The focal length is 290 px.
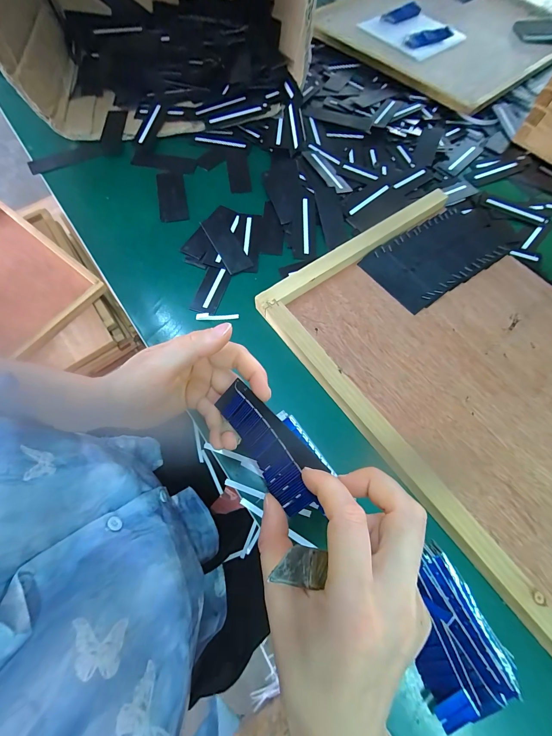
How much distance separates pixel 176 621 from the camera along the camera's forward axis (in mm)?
211

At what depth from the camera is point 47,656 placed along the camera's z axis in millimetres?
151

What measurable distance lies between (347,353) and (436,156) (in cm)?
38.4

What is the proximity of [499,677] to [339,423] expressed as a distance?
20.5 cm

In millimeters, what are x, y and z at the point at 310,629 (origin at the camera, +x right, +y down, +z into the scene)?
(15, 118, 133)

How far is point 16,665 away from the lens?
14.9 centimetres

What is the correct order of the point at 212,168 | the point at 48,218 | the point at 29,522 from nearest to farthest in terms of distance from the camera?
the point at 29,522 → the point at 212,168 → the point at 48,218

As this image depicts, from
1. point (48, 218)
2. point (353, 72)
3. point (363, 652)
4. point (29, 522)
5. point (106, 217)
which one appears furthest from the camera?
point (48, 218)

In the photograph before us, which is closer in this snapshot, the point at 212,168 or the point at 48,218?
the point at 212,168

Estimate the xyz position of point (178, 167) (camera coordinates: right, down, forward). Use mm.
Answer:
(-144, -296, 435)

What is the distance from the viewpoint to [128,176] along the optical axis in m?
0.42

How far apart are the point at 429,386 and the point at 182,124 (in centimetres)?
51.7

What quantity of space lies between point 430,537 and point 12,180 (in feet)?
8.35

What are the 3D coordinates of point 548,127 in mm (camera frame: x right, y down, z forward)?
(411, -363, 443)

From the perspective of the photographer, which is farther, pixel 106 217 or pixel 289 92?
pixel 289 92

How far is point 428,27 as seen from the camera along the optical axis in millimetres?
619

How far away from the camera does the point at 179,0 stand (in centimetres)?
50.9

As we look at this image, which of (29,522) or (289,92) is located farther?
(289,92)

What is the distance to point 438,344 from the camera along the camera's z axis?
32.3 cm

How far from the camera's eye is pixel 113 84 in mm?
490

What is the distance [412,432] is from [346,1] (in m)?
1.01

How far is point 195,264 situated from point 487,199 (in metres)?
0.43

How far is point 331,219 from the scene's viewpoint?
0.39m
